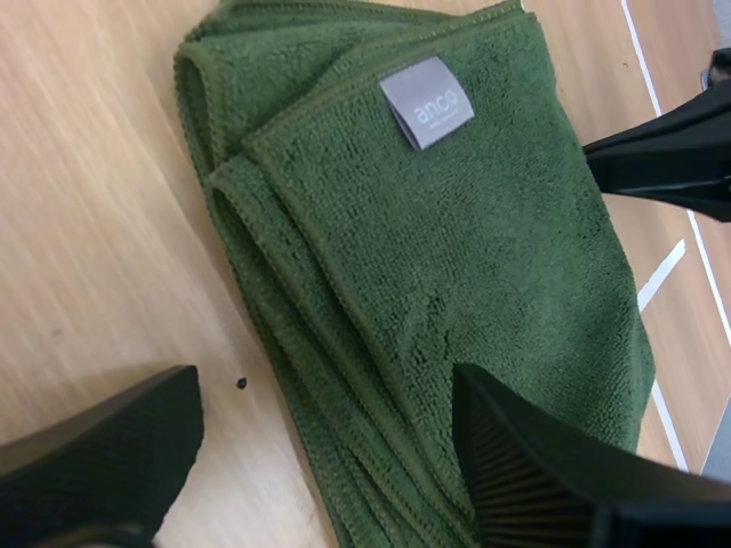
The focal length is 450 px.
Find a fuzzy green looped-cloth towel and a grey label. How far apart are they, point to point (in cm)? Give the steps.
Fuzzy green looped-cloth towel: at (390, 263), depth ≈ 13.6 cm
Grey label: at (430, 103), depth ≈ 14.2 cm
Offset in the image plane ≈ 5.3 cm
Depth offset = 14.2 − 13.6 = 0.6 cm
Straight-line distance = √(offset in the image plane² + depth offset²) = √(5.3² + 0.6²) = 5.3 cm
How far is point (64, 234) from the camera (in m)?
0.109
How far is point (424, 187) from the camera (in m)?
0.146
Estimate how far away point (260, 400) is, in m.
0.133
